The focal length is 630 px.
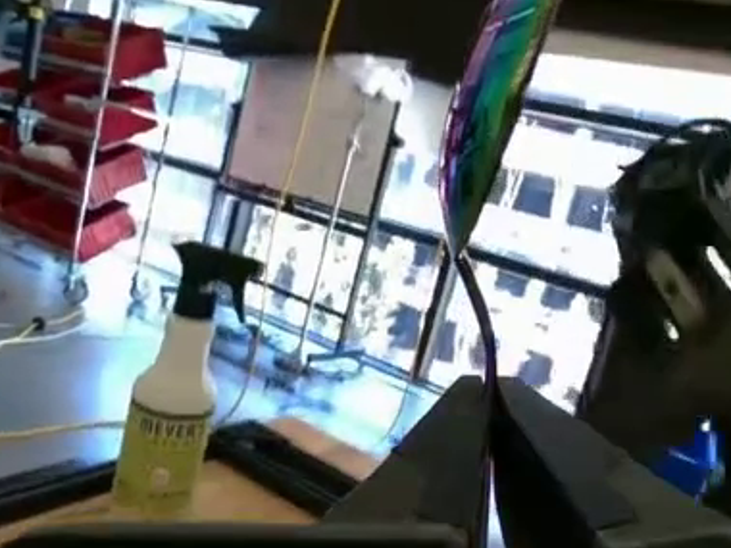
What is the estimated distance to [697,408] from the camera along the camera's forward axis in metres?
0.17

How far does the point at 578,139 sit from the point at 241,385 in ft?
6.71

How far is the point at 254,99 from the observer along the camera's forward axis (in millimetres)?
3569

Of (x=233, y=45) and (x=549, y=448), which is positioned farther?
(x=233, y=45)

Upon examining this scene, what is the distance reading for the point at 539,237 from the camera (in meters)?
3.09

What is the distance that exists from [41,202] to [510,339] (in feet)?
8.64

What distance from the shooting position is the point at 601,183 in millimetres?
2972

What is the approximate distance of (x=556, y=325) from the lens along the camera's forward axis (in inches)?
120.46

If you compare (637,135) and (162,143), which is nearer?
(637,135)

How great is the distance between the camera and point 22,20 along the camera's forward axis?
8.147 feet

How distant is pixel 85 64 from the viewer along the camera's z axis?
3.33m

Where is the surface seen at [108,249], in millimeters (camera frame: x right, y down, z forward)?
(-1435, -135, 3657)

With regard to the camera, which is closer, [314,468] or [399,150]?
[314,468]

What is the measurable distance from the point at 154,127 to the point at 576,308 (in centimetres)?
250.5

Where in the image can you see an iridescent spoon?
(499, 60)

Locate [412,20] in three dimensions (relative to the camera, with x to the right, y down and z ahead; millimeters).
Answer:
(248, -1290, 3225)

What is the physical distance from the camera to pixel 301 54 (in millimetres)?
3472

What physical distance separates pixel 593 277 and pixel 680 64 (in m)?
1.06
